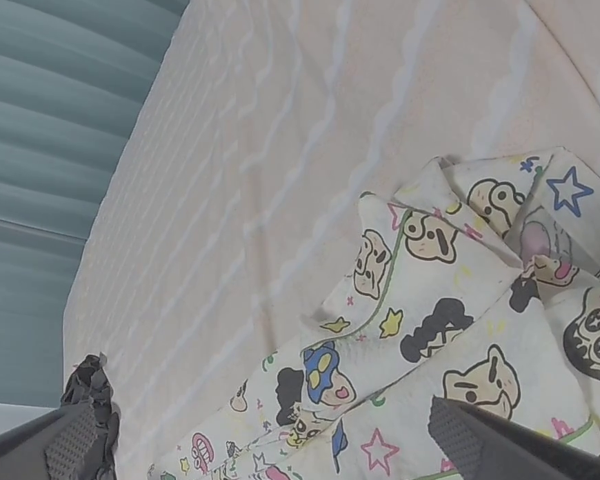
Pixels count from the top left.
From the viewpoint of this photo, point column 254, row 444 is 12 in away.
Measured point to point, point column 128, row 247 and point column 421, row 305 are 31 in apart.
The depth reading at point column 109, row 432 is 24 in.
